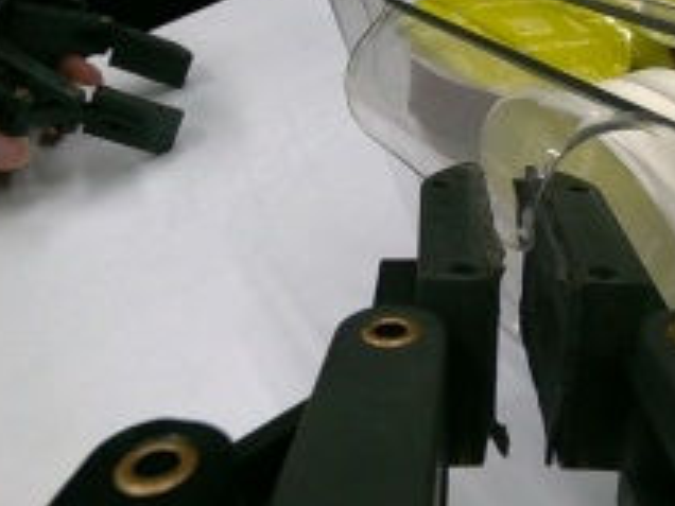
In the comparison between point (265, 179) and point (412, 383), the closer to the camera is point (412, 383).
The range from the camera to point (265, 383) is 21.3 centimetres.
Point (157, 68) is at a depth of 36.1 centimetres.
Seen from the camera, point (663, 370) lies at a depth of 6.4 centimetres.
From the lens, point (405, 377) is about 6.6 centimetres away.
